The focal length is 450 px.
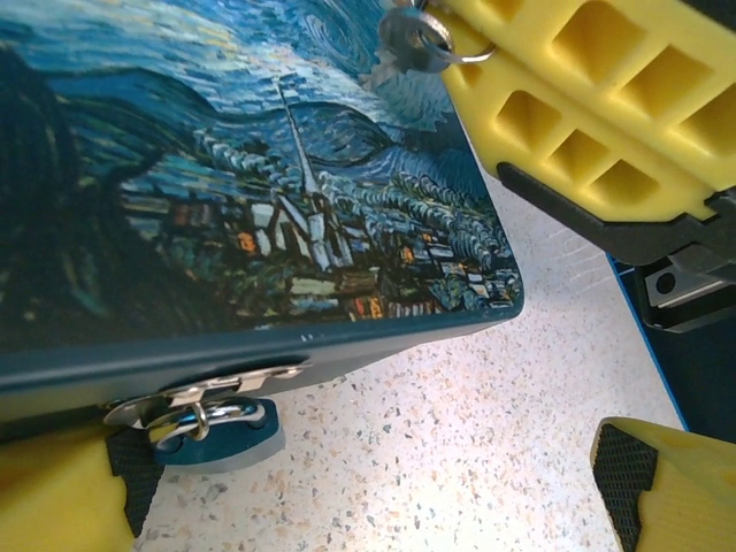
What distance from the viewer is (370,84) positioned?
0.314 ft

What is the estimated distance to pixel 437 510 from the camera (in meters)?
0.171

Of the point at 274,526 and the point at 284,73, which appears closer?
the point at 284,73

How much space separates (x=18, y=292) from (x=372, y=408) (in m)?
0.143

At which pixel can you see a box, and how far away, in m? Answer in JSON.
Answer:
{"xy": [289, 207], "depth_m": 0.065}

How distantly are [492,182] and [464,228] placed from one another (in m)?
0.290

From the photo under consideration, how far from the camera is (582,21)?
7.2 centimetres

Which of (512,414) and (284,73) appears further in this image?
(512,414)

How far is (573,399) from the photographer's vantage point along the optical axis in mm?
307

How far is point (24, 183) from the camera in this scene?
41mm

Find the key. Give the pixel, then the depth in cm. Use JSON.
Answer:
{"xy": [408, 32], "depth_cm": 7.8}

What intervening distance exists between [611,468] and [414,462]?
0.320ft

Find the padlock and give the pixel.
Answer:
(220,431)

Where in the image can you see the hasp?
(208, 385)

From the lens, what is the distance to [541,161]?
87mm

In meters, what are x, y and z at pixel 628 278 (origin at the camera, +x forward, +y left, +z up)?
(0.610, -0.357, -0.005)

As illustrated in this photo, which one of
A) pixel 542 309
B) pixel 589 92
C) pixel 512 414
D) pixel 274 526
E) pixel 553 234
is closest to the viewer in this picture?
pixel 589 92

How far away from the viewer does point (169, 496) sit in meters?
0.108

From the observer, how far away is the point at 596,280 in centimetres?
48.3

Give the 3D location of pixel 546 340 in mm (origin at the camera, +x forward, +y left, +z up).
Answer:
(316, -127, -46)
